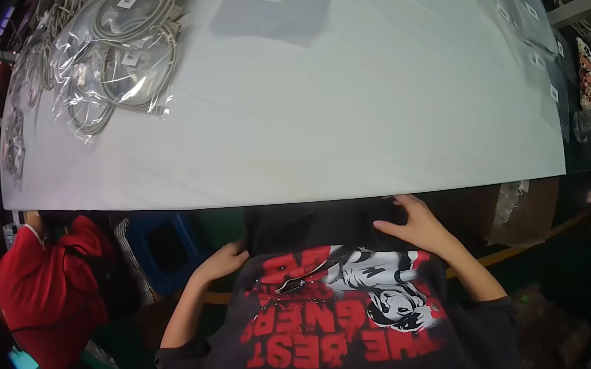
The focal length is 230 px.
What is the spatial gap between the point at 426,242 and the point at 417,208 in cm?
5.2

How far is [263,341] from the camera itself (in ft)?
0.669

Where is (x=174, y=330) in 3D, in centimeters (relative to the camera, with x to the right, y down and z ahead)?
(-21.1, 24.4, 29.4)

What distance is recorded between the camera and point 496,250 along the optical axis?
58.6 centimetres

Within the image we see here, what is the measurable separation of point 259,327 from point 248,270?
0.152 m

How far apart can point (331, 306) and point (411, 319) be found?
96 mm

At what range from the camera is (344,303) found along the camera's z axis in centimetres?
23.9

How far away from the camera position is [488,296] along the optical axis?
22.5 cm

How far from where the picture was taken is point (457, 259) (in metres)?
0.262

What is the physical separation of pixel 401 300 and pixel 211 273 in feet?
0.974

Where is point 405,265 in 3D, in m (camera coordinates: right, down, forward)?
(0.165, 0.126, 0.309)

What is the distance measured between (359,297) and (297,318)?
8.0 cm

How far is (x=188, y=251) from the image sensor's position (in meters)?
0.881

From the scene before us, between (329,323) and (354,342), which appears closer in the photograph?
(354,342)

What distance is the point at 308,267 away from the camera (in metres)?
0.310

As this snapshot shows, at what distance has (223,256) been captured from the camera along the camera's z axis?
38.3 cm

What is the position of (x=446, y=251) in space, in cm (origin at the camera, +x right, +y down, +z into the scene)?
(21.5, 9.8, 27.3)

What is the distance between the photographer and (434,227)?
0.927 feet

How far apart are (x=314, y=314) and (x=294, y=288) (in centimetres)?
9.6
